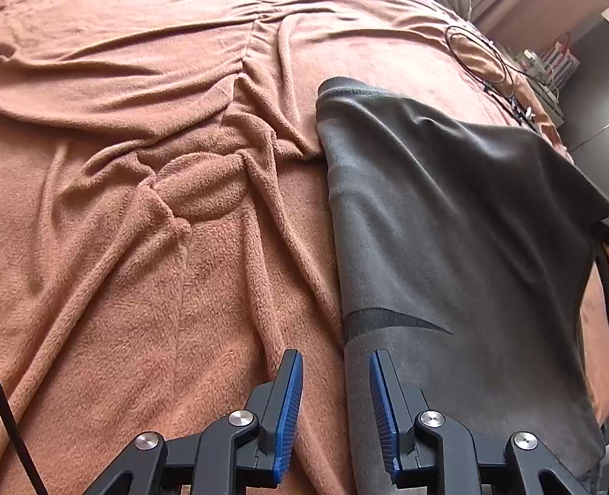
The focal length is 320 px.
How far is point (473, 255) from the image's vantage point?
7.66 inches

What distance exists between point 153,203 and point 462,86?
52.3 centimetres

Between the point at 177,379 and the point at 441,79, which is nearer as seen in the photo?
the point at 177,379

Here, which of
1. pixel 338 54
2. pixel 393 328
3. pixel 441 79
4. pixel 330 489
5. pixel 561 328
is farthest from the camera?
pixel 441 79

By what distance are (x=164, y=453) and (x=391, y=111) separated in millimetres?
246

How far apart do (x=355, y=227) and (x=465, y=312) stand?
8.9 cm

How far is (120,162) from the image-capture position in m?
0.150

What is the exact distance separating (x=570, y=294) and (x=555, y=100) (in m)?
1.642

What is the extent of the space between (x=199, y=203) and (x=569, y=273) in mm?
292

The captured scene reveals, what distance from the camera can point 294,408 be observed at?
0.091 metres

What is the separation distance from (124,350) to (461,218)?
0.222 m

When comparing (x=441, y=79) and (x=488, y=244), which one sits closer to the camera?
(x=488, y=244)

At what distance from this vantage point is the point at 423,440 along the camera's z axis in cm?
6.6

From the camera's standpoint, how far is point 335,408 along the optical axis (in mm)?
141

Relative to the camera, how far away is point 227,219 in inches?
6.64

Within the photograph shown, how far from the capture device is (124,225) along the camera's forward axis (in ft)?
0.445

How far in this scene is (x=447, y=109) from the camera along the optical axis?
13.90 inches

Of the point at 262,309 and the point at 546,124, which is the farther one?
the point at 546,124

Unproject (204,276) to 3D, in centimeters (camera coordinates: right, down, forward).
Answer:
(-5.0, 1.4, 15.0)

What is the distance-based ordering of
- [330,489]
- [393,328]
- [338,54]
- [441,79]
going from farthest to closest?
1. [441,79]
2. [338,54]
3. [393,328]
4. [330,489]

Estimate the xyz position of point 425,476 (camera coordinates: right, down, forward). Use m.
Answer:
(0.029, 0.056, 0.057)

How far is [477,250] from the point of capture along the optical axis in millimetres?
197

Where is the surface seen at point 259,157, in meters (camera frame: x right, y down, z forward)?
(-0.028, -0.055, 0.185)
